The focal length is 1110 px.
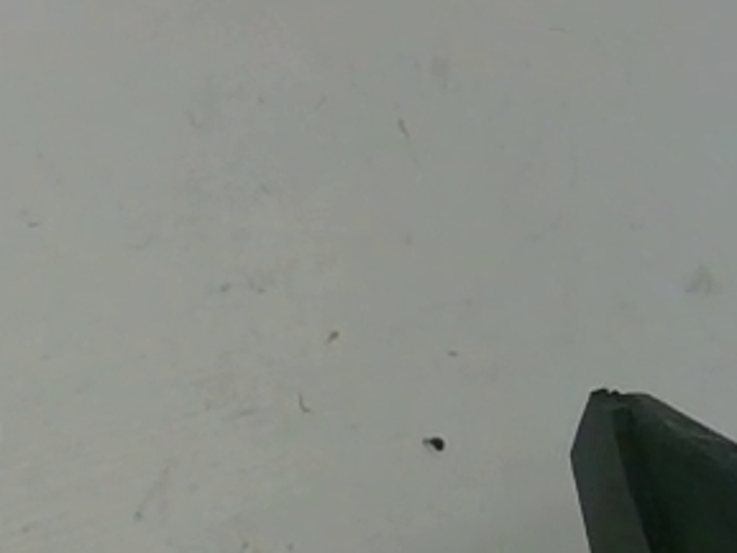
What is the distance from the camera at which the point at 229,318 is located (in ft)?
1.325

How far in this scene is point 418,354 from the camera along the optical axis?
1.283 ft

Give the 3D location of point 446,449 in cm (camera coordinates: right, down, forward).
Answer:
(2.5, 5.7, 36.9)

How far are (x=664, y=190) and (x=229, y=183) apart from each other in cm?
16.8

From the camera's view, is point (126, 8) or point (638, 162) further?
point (126, 8)

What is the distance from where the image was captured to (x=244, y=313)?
406 mm

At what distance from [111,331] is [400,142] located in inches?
5.44

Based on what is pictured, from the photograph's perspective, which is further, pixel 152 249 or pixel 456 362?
pixel 152 249

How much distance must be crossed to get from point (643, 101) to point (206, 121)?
17.9 centimetres

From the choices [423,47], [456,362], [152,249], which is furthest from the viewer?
[423,47]

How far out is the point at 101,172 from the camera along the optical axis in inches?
17.68

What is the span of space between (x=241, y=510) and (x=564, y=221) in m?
0.162

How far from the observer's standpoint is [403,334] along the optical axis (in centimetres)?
39.6

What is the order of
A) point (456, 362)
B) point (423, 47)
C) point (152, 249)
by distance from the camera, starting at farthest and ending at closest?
point (423, 47) > point (152, 249) > point (456, 362)

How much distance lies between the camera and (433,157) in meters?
0.444

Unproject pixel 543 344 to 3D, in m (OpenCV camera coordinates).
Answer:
(0.060, 0.023, 0.391)

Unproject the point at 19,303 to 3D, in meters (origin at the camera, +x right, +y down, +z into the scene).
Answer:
(-0.132, 0.010, 0.413)

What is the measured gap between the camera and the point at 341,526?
0.355 metres

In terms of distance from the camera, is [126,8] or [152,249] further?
[126,8]

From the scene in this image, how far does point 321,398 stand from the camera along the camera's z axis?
0.383 metres

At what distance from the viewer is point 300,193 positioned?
437 mm

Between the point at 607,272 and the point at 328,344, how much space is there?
0.342 feet

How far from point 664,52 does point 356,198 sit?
5.79 inches
